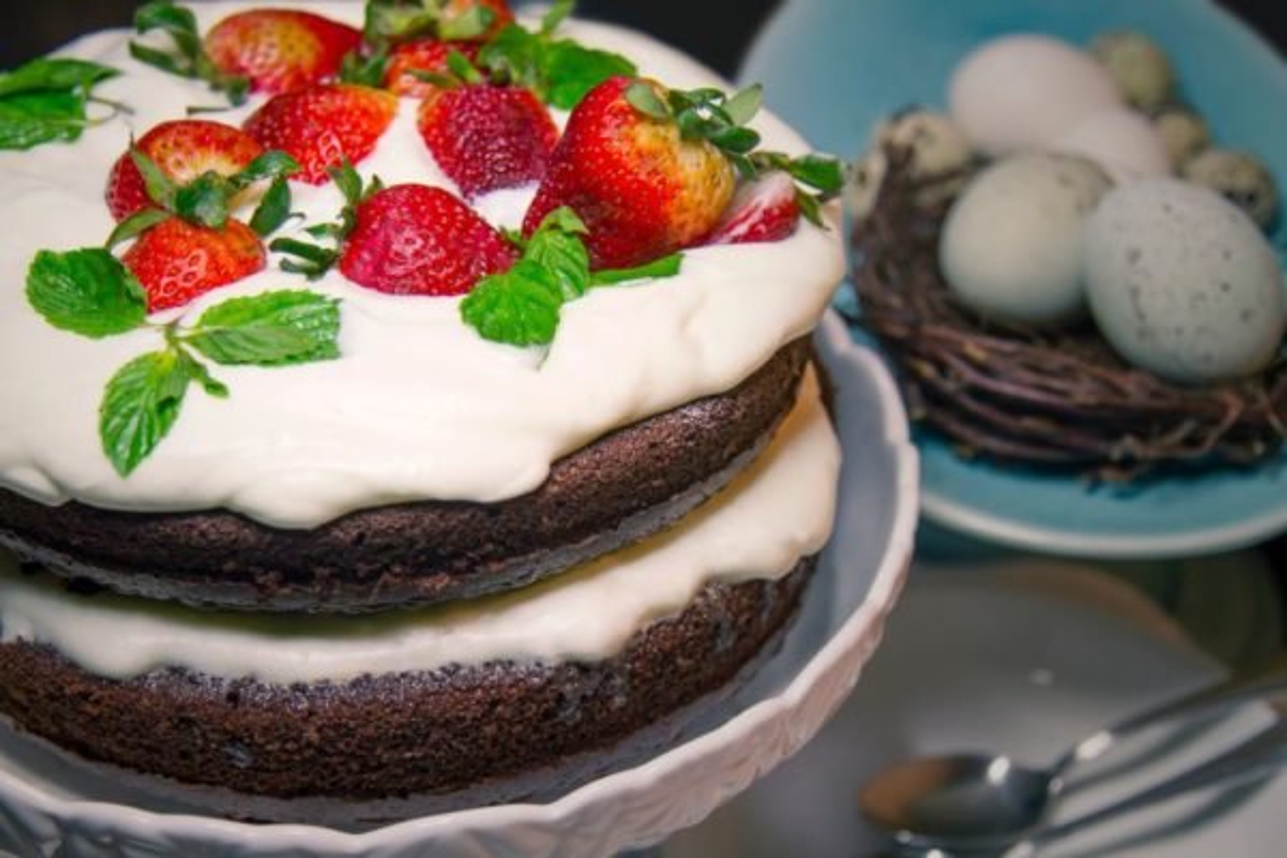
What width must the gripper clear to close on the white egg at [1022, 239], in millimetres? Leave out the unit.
42

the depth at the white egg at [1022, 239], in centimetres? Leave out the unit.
71.1

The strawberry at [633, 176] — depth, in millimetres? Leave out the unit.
485

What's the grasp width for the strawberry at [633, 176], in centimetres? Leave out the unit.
3.7

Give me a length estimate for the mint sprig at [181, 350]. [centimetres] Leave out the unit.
6.0

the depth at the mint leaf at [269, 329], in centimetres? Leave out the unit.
46.5

